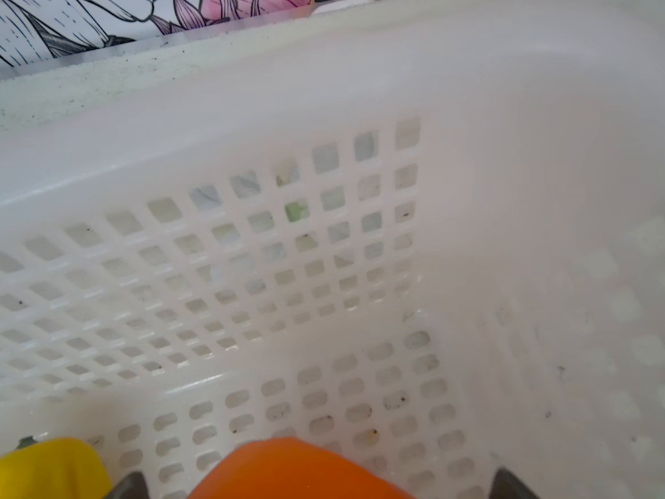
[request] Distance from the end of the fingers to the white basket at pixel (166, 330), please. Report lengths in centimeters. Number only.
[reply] 7.8
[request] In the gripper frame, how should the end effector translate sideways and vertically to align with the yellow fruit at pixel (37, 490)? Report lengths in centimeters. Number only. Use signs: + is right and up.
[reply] -8.8, -2.4
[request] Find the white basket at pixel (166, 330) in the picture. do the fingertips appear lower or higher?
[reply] lower
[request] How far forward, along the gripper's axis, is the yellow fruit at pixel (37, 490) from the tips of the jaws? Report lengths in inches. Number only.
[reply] 0.8
